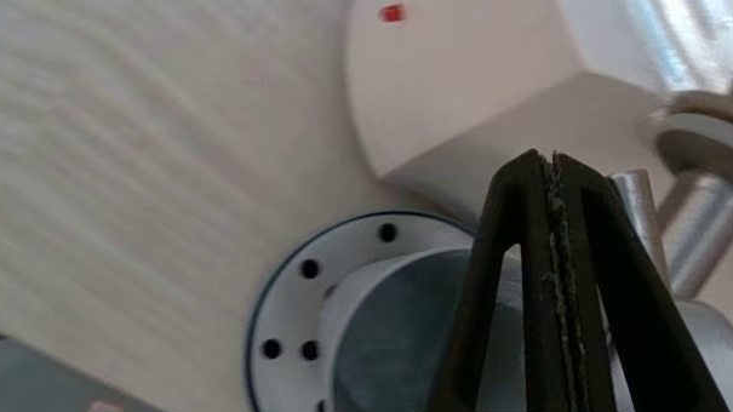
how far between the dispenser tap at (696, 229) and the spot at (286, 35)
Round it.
Around 11 inches
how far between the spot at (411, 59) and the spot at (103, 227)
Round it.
Around 7 inches
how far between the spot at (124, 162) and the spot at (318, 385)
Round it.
Around 5 inches
